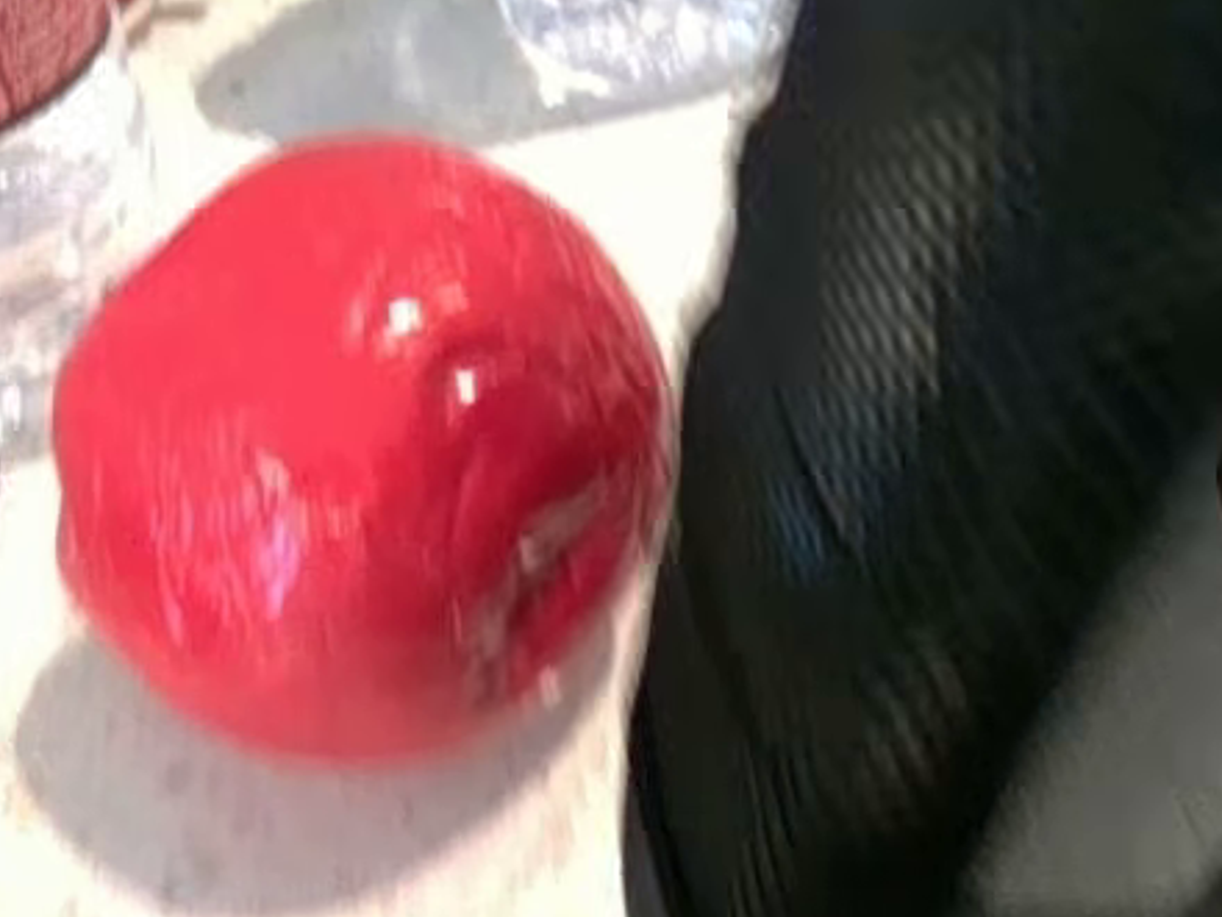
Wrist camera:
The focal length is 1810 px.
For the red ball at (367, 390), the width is 0.077 m.
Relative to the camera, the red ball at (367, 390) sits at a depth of 0.209 m.
